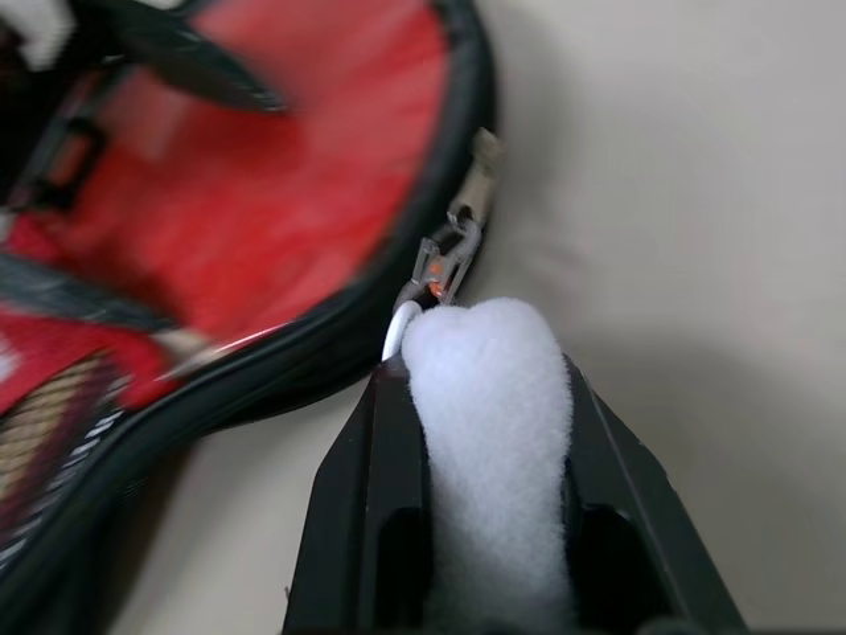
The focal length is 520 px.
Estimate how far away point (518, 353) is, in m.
0.070
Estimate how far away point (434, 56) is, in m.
0.150
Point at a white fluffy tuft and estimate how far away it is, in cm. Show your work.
Position in the image: (485, 364)
Endpoints: (431, 475), (564, 462)
Size in pixels = sqrt((564 - 431)^2 + (475 - 462)^2) = 134 px
Actual size ≈ 1.6 cm
Depth = focal length * actual size / size in pixels = 520 * 1.6 / 134 = 6.2 cm
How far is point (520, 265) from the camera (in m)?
0.143
